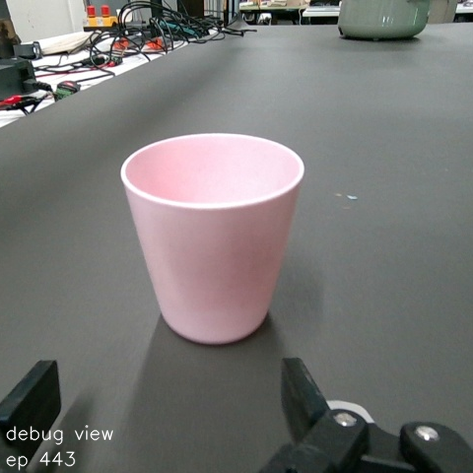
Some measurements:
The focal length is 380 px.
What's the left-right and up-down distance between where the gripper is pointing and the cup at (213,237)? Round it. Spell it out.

right two centimetres and up seven centimetres

